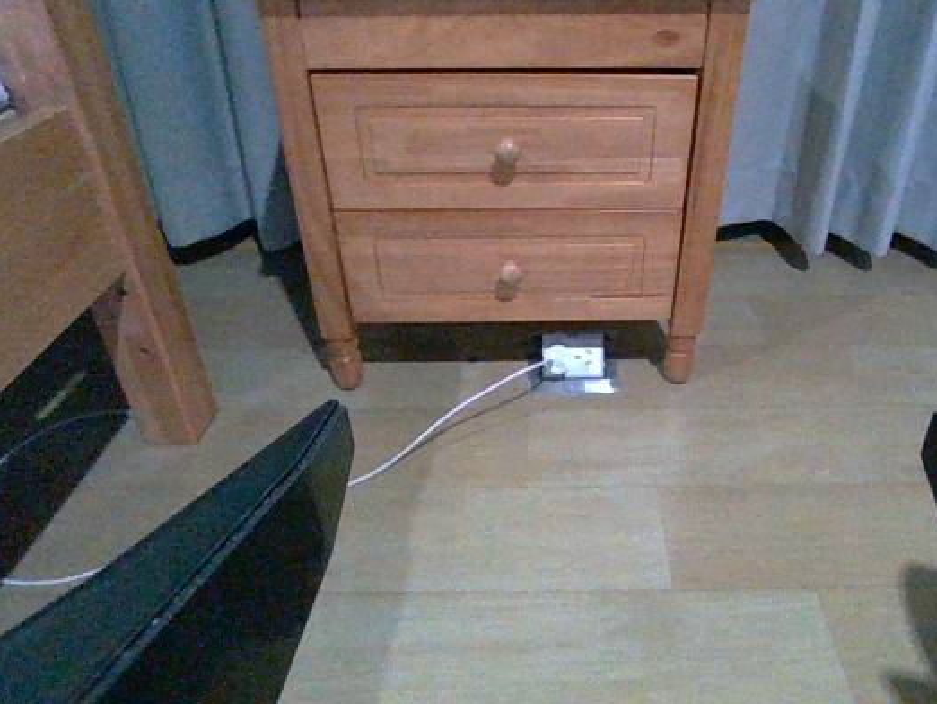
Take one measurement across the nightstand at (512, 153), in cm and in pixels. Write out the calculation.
Actual span ≈ 42.4 cm
Opposite edges: (285, 158), (725, 150)
Span in pixels = sqrt((725 - 285)^2 + (158 - 150)^2) = 440 px
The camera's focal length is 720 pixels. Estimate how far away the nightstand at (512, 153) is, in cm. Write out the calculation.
Distance = focal length * actual span / span in pixels = 720 * 42.4 / 440 = 69.4 cm
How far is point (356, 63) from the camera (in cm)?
63.9
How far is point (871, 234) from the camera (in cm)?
111.9
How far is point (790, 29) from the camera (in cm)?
100.5
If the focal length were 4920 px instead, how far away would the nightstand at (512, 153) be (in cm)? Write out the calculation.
Distance = focal length * actual span / span in pixels = 4920 * 42.4 / 440 = 474.1 cm
